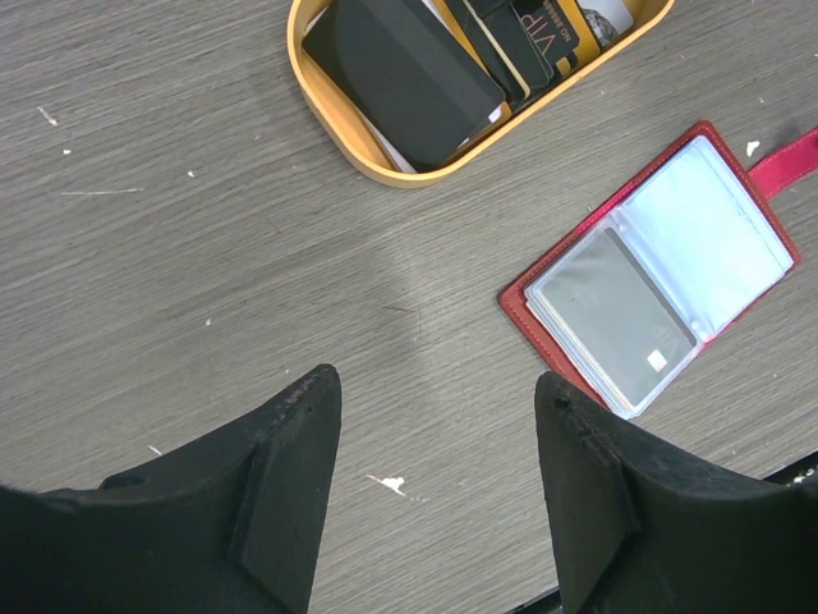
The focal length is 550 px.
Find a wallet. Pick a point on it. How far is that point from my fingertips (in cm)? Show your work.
Where the fingertips would meet: at (435, 377), depth ≈ 14.9 cm
Wallet: at (657, 275), depth ≈ 30.4 cm
Ahead = object depth − fingertip depth = 30.4 − 14.9 = 15.5 cm
Right of the fingertips ≈ 12.0 cm
Down from the fingertips ≈ -3.7 cm
Total distance = √(ahead² + right² + down²) = √(15.5² + 12.0² + (-3.7)²) = 19.9 cm
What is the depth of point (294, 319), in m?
0.28
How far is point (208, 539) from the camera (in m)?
0.07
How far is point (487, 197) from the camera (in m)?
0.29
